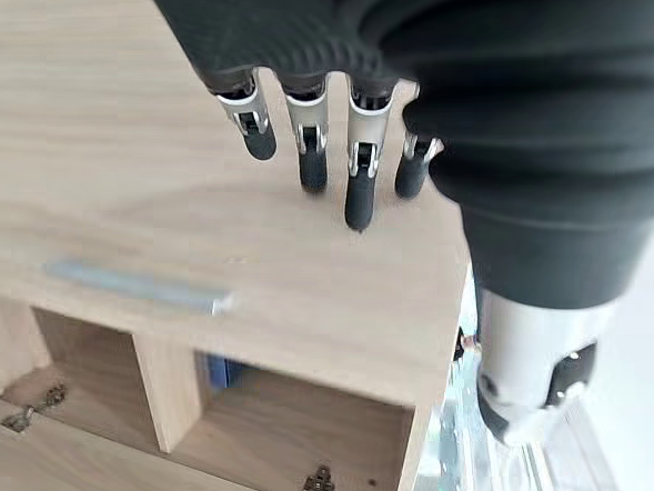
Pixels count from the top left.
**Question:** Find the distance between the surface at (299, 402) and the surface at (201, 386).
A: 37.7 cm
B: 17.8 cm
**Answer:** B

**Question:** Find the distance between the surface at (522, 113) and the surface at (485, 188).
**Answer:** 1.2 cm

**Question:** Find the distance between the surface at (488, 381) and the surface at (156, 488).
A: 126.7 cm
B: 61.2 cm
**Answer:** B

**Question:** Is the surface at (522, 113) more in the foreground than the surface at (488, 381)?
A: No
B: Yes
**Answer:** B

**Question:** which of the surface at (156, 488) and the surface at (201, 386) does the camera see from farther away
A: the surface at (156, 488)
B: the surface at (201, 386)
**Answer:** B

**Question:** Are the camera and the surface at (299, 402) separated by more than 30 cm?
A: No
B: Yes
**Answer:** B

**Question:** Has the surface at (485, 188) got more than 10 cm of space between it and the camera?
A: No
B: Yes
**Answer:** A

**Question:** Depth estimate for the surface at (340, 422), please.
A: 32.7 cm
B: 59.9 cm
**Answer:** B

